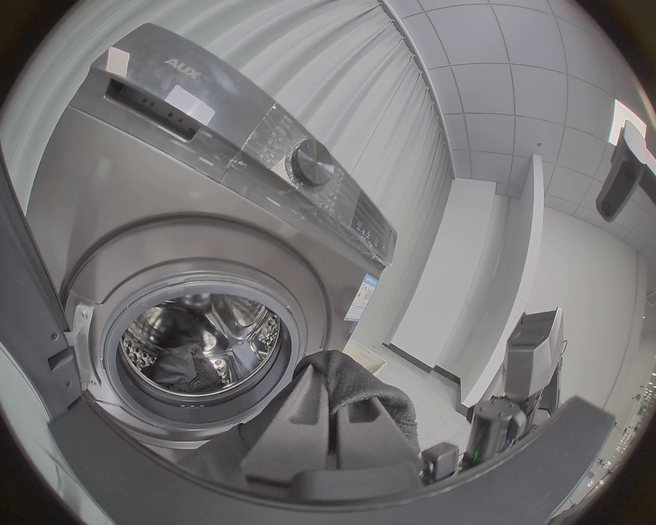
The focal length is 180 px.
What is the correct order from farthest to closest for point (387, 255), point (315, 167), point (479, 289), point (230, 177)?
point (479, 289) → point (387, 255) → point (315, 167) → point (230, 177)

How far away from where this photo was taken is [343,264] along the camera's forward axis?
307 mm

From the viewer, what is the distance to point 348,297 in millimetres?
350

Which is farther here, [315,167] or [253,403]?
[253,403]

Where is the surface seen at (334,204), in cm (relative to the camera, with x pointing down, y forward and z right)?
(-8.2, 24.9, 1.0)

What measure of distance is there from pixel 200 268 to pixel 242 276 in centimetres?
5.3

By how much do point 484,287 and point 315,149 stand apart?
8.797 feet

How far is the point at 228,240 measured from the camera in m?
0.187

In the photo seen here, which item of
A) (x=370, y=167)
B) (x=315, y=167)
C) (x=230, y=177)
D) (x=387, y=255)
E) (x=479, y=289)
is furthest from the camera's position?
(x=479, y=289)

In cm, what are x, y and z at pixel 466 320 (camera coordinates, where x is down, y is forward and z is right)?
(76.0, 187.9, 180.6)

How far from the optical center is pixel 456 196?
2.244 meters

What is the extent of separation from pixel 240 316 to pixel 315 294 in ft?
1.256

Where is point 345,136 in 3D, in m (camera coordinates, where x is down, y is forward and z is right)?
(-0.677, 0.831, 0.098)

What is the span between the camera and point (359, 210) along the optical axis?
0.292 metres

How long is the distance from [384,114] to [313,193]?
125.9 cm

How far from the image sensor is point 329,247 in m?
0.274

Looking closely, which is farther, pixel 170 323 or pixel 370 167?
pixel 370 167

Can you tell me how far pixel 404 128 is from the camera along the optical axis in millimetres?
1149

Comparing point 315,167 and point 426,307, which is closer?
point 315,167

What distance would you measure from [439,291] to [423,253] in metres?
0.561

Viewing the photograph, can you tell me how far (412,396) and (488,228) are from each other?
229.1 centimetres

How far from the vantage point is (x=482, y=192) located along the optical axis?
2016mm

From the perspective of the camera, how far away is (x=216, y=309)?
18.13 inches
